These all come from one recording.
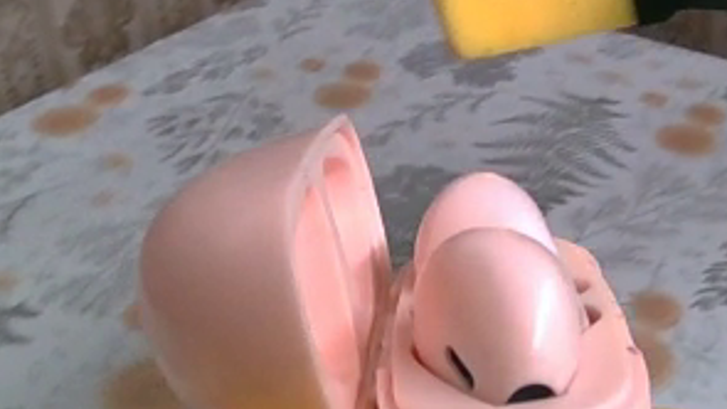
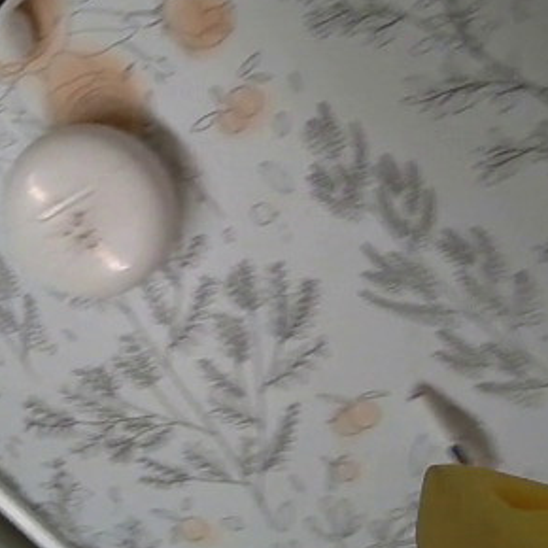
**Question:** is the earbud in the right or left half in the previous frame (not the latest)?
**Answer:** right

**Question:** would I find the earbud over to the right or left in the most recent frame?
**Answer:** left

